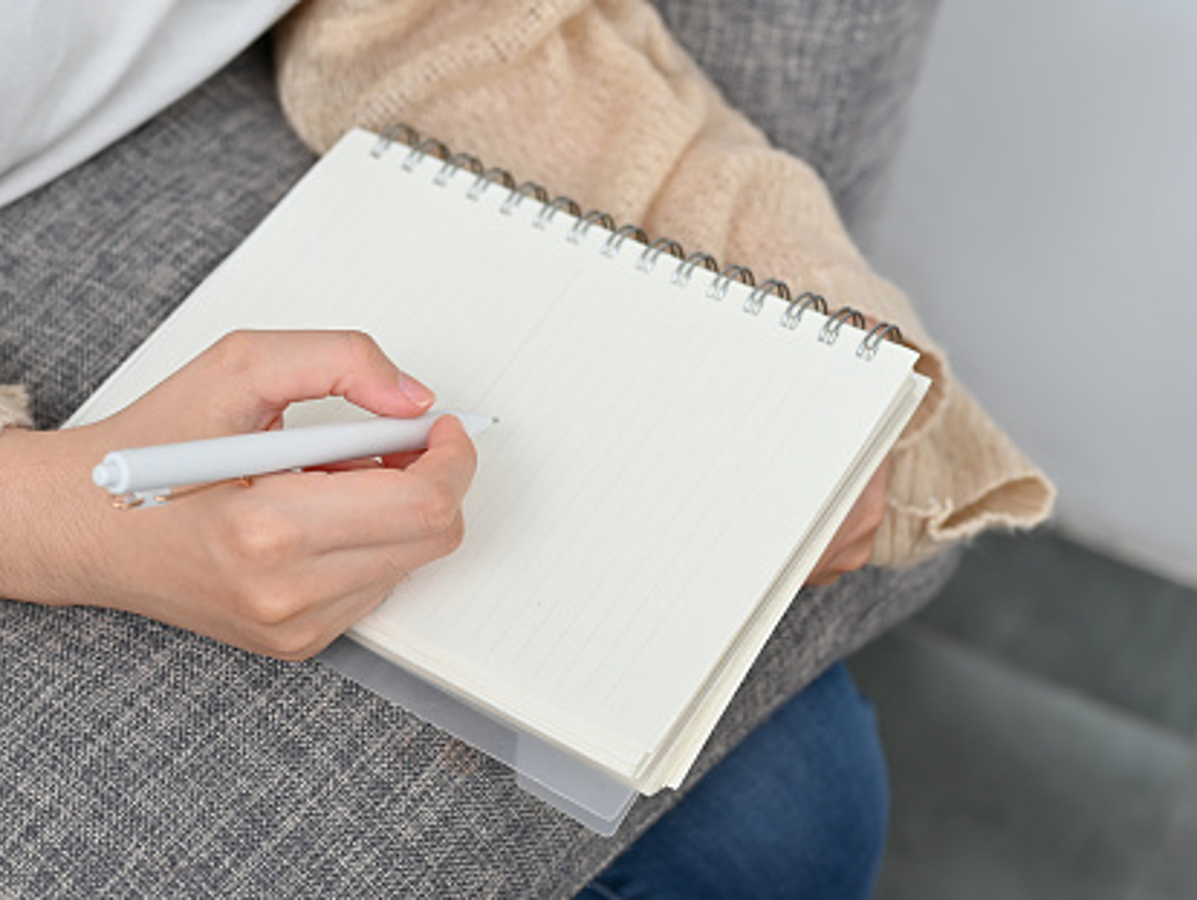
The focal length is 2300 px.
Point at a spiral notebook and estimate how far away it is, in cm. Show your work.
Location: (582, 450)
Edge pixels: (299, 183), (767, 635)
Size in pixels = √((767 − 299)² + (635 − 183)²) = 651 px
Physical size ≈ 20.1 cm
Depth = focal length × physical size ÷ size in pixels = 2300 × 20.1 ÷ 651 = 71.0 cm
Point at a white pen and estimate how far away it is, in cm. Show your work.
Location: (261, 455)
Edge pixels: (96, 478), (495, 421)
Size in pixels = √((495 − 96)² + (478 − 421)²) = 403 px
Physical size ≈ 11.0 cm
Depth = focal length × physical size ÷ size in pixels = 2300 × 11.0 ÷ 403 = 62.8 cm
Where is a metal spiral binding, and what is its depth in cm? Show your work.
Location: (631, 235)
Edge pixels: (383, 137), (903, 340)
Size in pixels = √((903 − 383)² + (340 − 137)²) = 558 px
Physical size ≈ 18.8 cm
Depth = focal length × physical size ÷ size in pixels = 2300 × 18.8 ÷ 558 = 77.5 cm
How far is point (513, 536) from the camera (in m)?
0.70
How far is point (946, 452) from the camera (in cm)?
82.0
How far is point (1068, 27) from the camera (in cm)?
104.6
